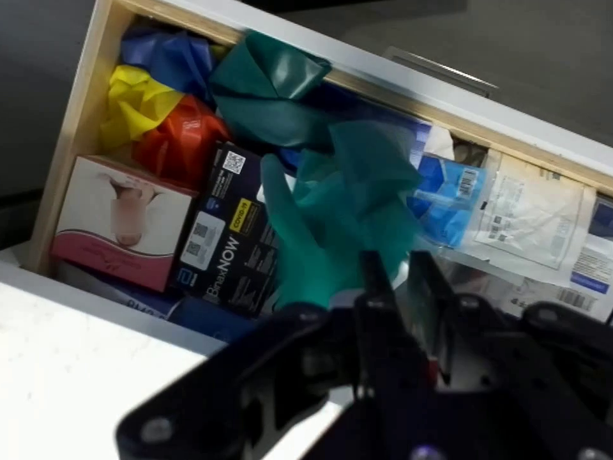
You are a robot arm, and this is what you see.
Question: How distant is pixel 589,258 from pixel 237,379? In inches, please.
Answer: My estimate is 21.9 inches.

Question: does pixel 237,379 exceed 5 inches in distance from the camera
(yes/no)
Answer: No

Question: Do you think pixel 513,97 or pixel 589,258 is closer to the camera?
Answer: Pixel 589,258 is closer.

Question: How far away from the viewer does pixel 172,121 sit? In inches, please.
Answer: It's about 20.7 inches away.

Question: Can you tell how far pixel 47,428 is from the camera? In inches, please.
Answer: 17.5 inches, roughly.

